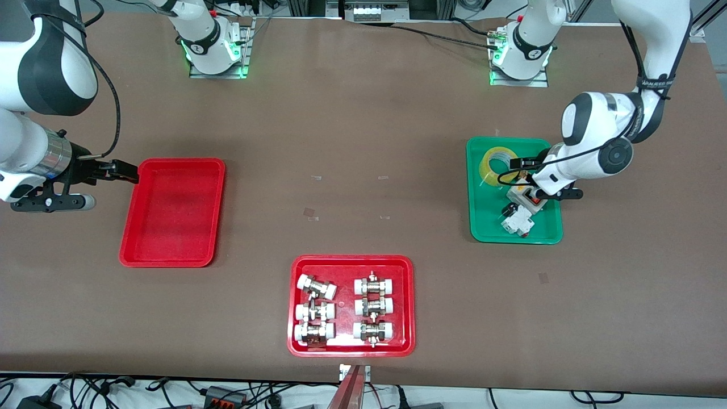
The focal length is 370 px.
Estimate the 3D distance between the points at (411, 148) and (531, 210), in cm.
40.2
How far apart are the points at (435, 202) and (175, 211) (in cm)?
78.1
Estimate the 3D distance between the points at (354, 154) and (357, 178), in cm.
8.4
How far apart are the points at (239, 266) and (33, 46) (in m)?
0.687
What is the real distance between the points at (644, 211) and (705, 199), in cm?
19.7
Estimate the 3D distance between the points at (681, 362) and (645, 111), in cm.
71.0
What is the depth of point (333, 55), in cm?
128.7
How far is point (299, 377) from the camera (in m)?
0.964
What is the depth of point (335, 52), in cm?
128.8
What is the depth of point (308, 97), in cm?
124.1
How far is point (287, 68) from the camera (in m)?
1.280
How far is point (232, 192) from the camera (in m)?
1.133
